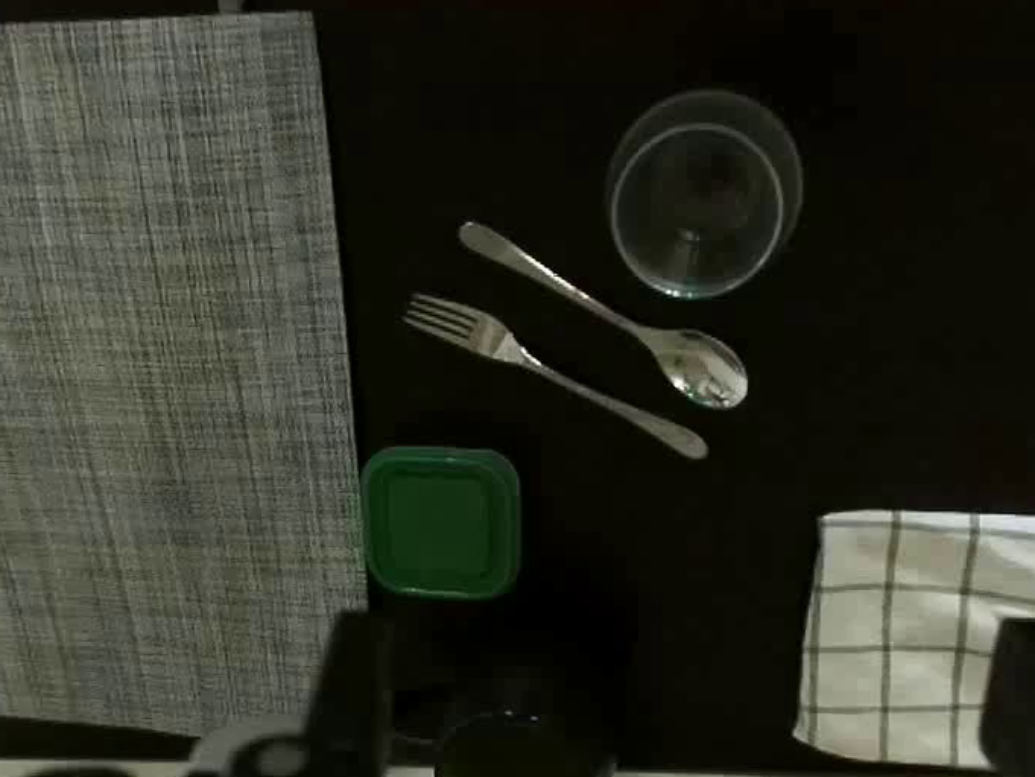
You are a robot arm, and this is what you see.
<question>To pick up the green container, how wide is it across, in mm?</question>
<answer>89 mm</answer>
